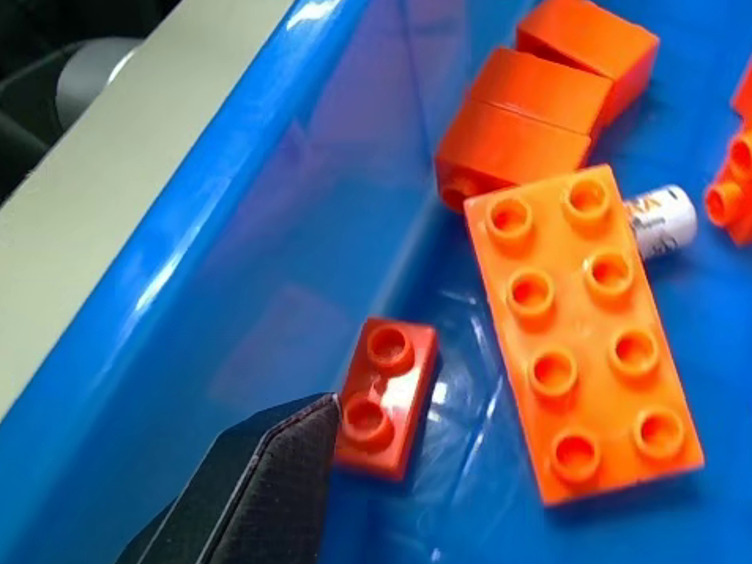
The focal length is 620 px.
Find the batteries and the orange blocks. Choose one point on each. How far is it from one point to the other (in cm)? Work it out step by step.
Batteries: at (659, 218), depth ≈ 13.0 cm
Orange blocks: at (585, 334), depth ≈ 11.1 cm
Difference in the image plane ≈ 3.2 cm
Depth difference = 13.0 − 11.1 = 1.9 cm
Straight-line distance = √(difference in the image plane² + depth difference²) = √(3.2² + 1.9²) = 3.7 cm
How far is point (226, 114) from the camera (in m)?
0.088
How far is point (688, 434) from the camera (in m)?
0.105
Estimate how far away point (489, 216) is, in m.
0.116
